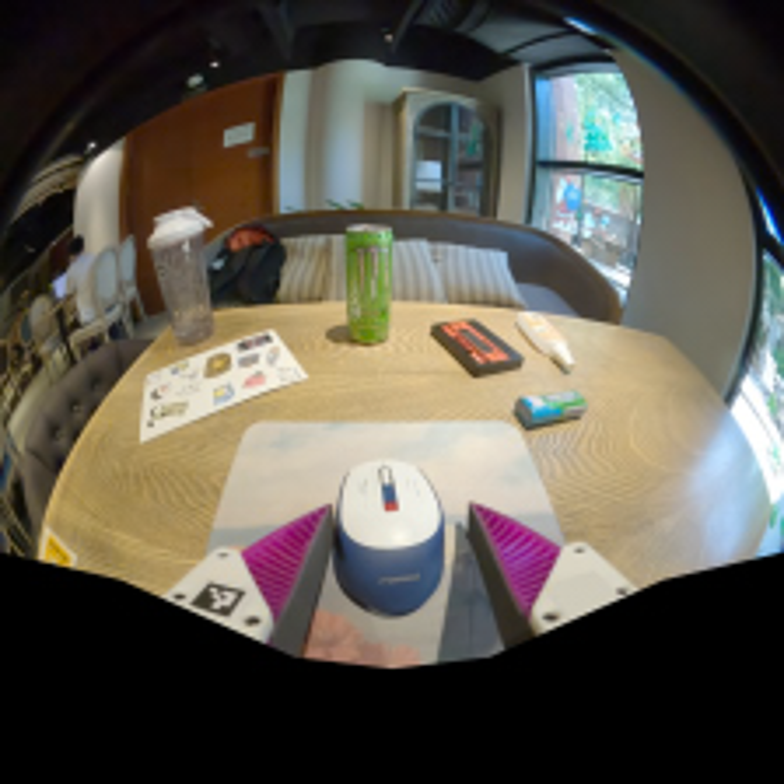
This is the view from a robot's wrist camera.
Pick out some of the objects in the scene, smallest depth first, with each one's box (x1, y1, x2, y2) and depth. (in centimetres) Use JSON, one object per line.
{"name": "white and blue computer mouse", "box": [332, 458, 444, 616], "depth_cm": 16.6}
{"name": "mouse pad", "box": [206, 420, 564, 668], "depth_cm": 23.6}
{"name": "clear plastic tumbler", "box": [147, 206, 214, 346], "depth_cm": 30.6}
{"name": "green beverage can", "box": [346, 224, 392, 343], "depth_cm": 33.5}
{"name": "white sticker sheet", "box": [140, 329, 308, 441], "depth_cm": 33.9}
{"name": "black and red box", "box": [430, 318, 522, 378], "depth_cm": 39.5}
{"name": "white plastic bottle", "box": [518, 312, 574, 371], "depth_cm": 44.1}
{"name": "black backpack", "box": [210, 231, 287, 304], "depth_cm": 105.2}
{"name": "striped cushion", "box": [326, 234, 448, 301], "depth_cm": 110.3}
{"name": "striped cushion", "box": [430, 242, 525, 308], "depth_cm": 113.7}
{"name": "striped cushion", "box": [276, 234, 329, 304], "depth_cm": 115.8}
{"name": "glass door cabinet", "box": [396, 91, 497, 217], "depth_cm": 198.5}

